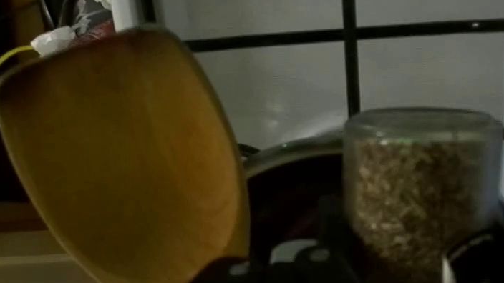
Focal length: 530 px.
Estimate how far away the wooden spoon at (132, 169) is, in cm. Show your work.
Physical size ≈ 6.8 cm
Opposite edges: (41, 215), (227, 122)
Size in pixels = √((227 − 41)² + (215 − 122)²) = 208 px
Distance from the camera = focal length × physical size / size in pixels = 530 × 6.8 / 208 = 17.3 cm
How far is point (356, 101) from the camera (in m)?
0.31
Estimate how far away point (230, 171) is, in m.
0.18
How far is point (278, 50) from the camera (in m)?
0.32
